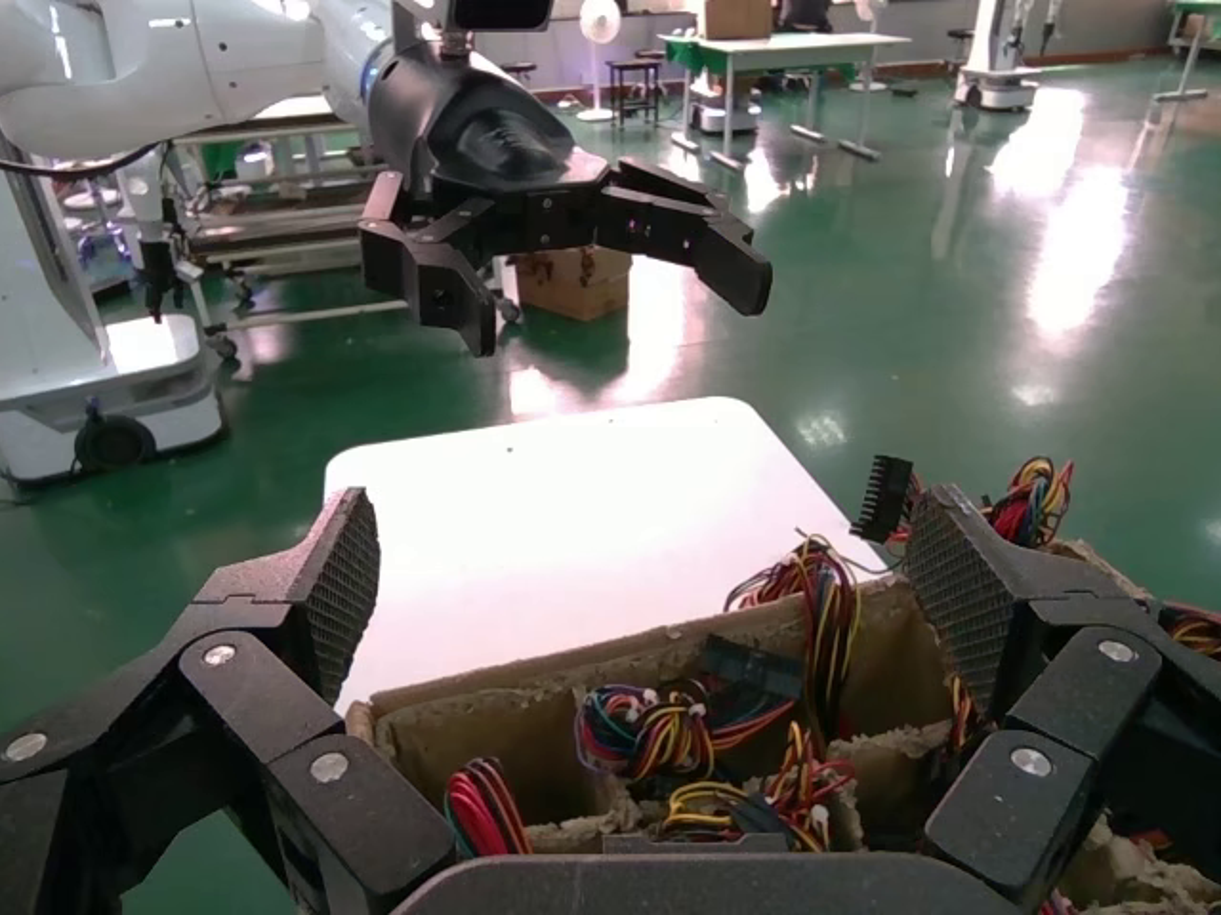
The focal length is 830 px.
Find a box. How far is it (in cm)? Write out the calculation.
Position in the image: (571, 281)
Opposite edges: (517, 283), (628, 283)
Span in pixels = 628 − 517 = 111 px
Real span ≈ 46.5 cm
Depth = focal length × real span / span in pixels = 830 × 46.5 / 111 = 347.7 cm
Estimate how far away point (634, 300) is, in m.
3.43
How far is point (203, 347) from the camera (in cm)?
250.4
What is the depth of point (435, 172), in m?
0.34
